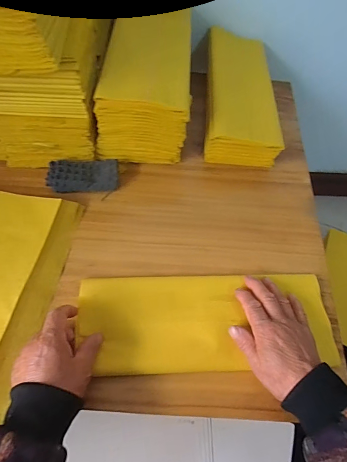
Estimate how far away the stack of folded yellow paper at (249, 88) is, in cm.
59.8
